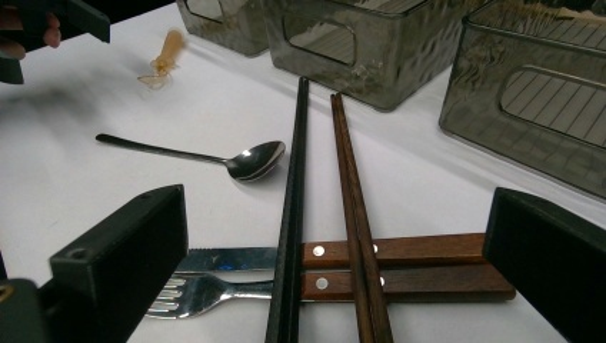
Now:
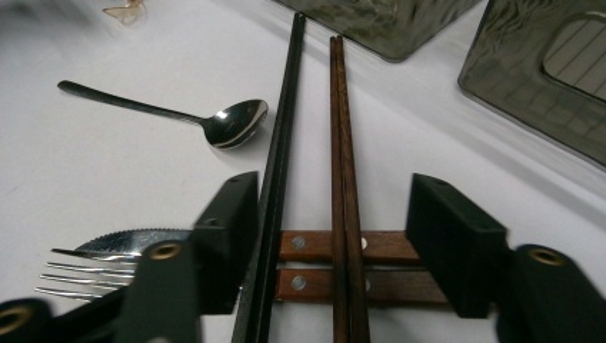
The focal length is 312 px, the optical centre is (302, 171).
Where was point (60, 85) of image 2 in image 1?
[98, 137]
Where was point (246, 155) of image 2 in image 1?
[266, 186]
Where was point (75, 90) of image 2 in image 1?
[110, 141]
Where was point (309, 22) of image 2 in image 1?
[312, 84]
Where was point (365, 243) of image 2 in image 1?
[376, 248]
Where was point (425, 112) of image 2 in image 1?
[414, 148]
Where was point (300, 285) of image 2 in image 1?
[324, 284]
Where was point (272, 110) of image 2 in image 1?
[287, 151]
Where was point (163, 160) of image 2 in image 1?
[192, 194]
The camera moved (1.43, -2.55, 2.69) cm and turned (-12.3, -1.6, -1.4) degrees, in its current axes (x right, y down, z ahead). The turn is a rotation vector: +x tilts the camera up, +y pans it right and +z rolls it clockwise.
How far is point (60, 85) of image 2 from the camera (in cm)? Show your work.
Match in image 1: (98, 137)
Lens distortion: small
With the camera's turn undone = (98, 137) rotated by (12.3, 1.6, 1.4) degrees = (102, 63)
Disparity in x = 102 - 60 = 42 px
Pixels from centre = 102 - 302 = -200 px
Depth = (focal length * move right - pixels from centre * move ahead) / disparity = (312 * 1.43 - (-200) * 2.69) / 42 = (446.16 - (-538)) / 42 = 984.16 / 42 = 23.4 cm
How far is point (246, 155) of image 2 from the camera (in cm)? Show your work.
Match in image 1: (266, 186)
Lens distortion: small
With the camera's turn undone = (266, 186) rotated by (12.3, 1.6, 1.4) degrees = (275, 118)
Disparity in y = 118 - 155 = -37 px
Pixels from centre = 118 - 171 = -53 px
Depth = (focal length * move down - pixels from centre * move ahead) / disparity = (312 * (-2.55) - (-53) * 2.69) / (-37) = (-795.6 - (-142.57)) / (-37) = -653.03 / (-37) = 17.6 cm
